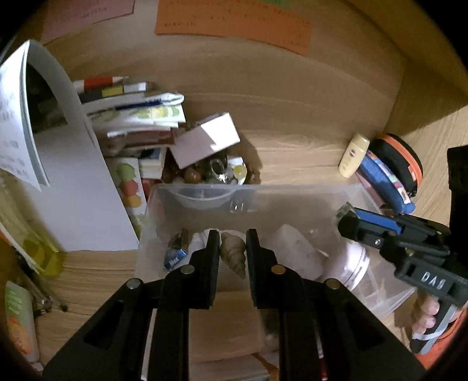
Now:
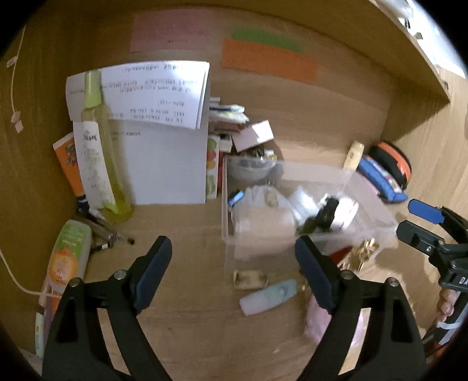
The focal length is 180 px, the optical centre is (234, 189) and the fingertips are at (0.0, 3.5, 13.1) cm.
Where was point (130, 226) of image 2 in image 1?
[64, 283]
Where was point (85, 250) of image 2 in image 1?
[28, 318]
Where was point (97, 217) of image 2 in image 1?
[33, 270]
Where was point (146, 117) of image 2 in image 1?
[6, 167]
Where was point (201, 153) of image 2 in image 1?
[111, 189]
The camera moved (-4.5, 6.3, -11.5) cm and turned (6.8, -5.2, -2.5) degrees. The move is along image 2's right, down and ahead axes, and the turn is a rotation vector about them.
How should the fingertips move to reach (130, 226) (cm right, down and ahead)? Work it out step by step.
In image 1: (64, 283)
Lens distortion: too large to triangulate
Depth ≈ 23.3 cm
Right of the camera ≈ -15.4 cm
Down from the camera ≈ 5.5 cm
Offset = (right, down, depth) - fingertips = (-15.4, 5.5, 23.3) - (0.0, 3.5, 13.1) = (-15.4, 2.0, 10.2) cm
Would closing now pinch that exact spot? no
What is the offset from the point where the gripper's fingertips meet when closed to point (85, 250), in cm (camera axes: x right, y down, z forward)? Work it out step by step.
In image 1: (28, 318)
Lens distortion: too large to triangulate
Depth ≈ 16.3 cm
Right of the camera ≈ -19.2 cm
Down from the camera ≈ 7.9 cm
Offset = (right, down, depth) - fingertips = (-19.2, 7.9, 16.3) - (0.0, 3.5, 13.1) = (-19.2, 4.4, 3.2) cm
Would closing now pinch that exact spot? no
